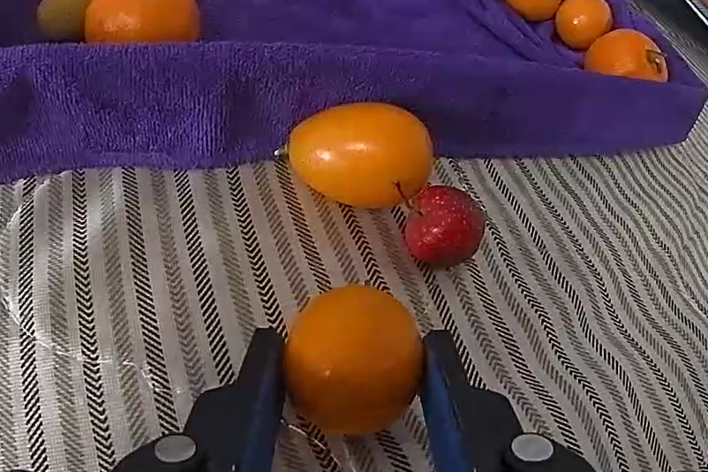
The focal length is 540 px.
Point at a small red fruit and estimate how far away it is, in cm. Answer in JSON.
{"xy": [442, 224], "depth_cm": 14.6}
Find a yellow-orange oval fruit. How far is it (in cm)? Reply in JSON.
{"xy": [361, 153], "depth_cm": 14.8}
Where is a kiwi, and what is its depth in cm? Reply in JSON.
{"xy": [64, 4], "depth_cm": 16.2}
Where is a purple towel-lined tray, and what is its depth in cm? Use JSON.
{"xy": [218, 98], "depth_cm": 14.4}
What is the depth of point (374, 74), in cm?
15.8
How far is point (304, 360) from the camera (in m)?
0.104
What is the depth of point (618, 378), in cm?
14.6
